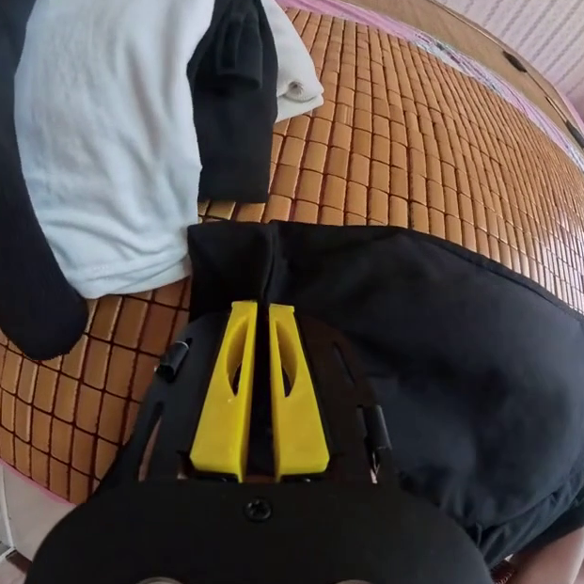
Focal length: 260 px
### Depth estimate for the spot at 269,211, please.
around 9.7 in

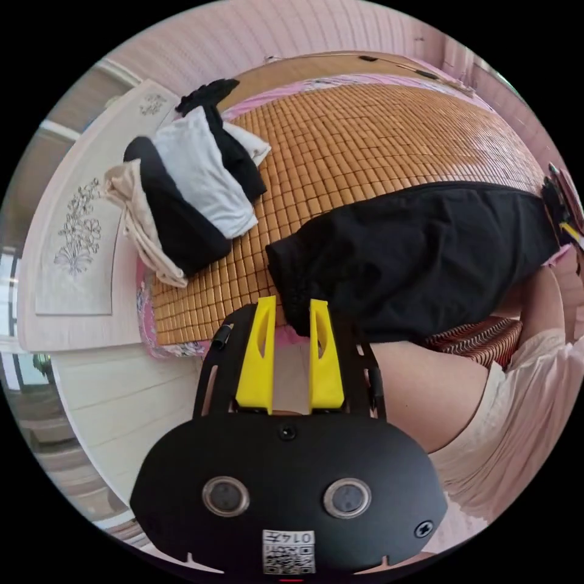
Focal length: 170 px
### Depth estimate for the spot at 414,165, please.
around 11.5 in

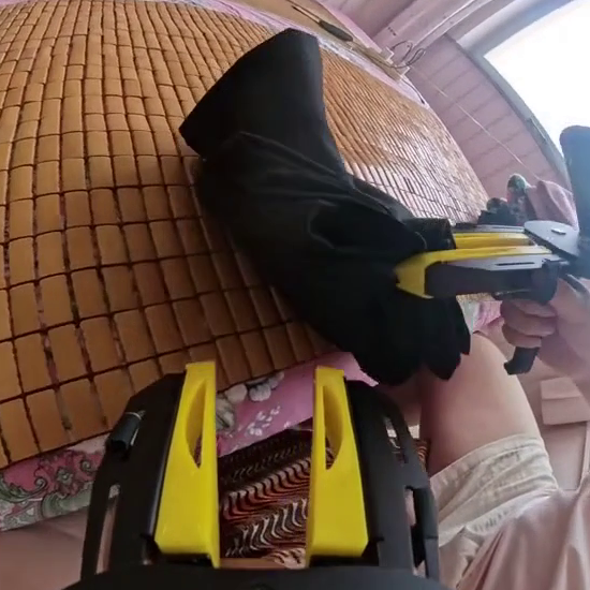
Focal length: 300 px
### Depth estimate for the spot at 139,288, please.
around 7.9 in

